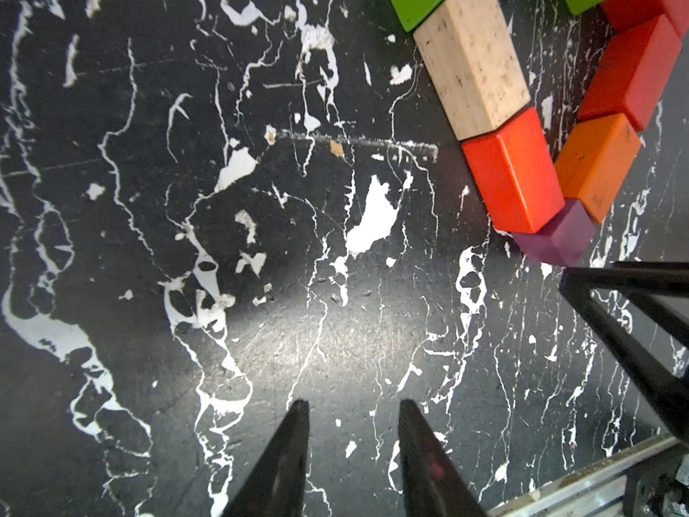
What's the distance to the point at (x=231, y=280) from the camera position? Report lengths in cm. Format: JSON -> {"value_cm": 14.3}
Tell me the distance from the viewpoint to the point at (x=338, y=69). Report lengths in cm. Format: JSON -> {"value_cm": 14.3}
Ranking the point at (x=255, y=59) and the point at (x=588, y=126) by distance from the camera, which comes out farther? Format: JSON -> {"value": "point at (x=588, y=126)"}
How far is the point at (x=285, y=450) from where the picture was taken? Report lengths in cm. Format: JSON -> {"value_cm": 7.3}
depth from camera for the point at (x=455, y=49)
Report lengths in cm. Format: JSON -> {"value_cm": 13.4}
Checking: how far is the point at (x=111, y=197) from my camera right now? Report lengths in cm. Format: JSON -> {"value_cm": 12.4}
